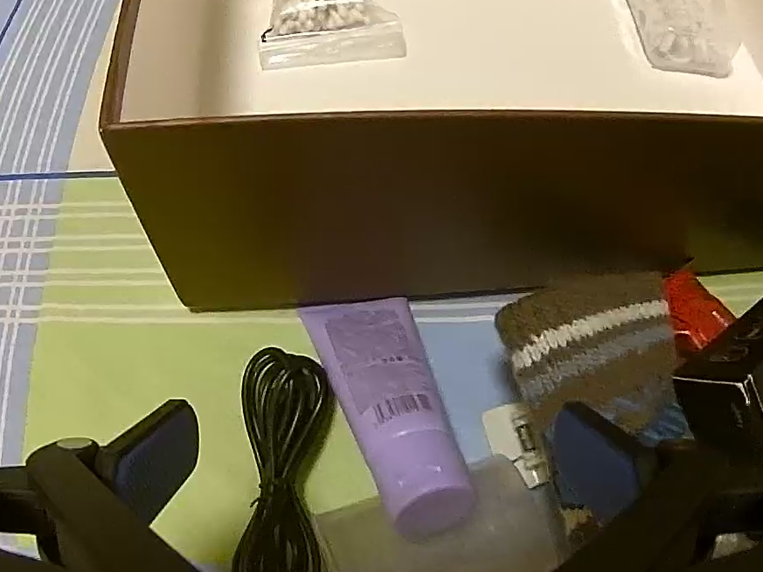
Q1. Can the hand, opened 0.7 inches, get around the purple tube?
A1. No.

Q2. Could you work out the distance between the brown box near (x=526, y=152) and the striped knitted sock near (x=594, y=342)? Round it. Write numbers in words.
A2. Three inches.

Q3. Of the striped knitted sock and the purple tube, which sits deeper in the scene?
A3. The purple tube.

